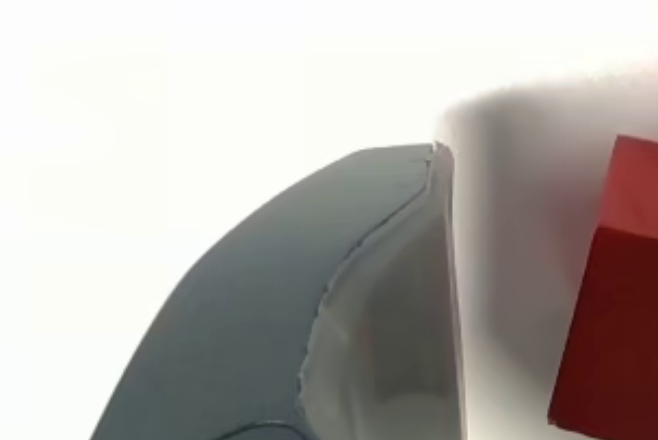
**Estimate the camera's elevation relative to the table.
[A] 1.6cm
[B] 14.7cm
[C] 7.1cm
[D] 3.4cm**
[B]

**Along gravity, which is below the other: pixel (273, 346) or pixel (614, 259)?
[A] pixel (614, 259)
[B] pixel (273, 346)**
[A]

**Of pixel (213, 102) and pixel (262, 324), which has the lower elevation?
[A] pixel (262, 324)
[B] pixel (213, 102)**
[B]

